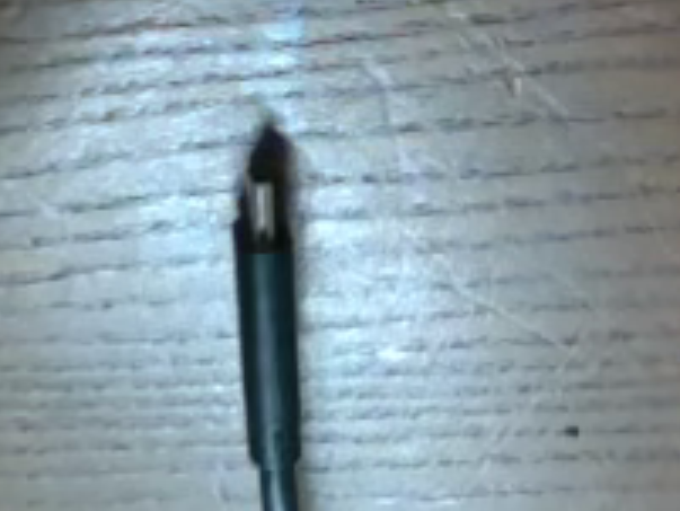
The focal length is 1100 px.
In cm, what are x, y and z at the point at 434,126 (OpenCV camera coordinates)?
(1.0, -1.4, 12.0)

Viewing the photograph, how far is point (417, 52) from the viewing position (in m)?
0.115

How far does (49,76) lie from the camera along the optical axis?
0.116 m

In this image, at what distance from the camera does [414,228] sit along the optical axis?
0.420 feet

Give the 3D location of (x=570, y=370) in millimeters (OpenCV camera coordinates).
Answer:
(28, 14, 141)

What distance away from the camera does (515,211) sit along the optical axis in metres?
0.127

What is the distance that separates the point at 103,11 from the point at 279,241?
0.108ft

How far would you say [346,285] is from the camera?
133 mm

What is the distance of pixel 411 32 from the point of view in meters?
0.114

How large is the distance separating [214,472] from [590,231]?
60 millimetres

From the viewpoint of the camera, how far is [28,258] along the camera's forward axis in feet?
0.426

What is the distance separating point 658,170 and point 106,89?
0.201 feet

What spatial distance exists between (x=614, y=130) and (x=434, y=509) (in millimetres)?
61

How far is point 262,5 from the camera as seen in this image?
0.112 m

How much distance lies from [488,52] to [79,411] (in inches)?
2.81

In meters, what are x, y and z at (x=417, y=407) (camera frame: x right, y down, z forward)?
(0.010, 0.019, 0.144)

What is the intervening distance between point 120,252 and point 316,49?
0.035 m

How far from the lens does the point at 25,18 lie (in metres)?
0.112
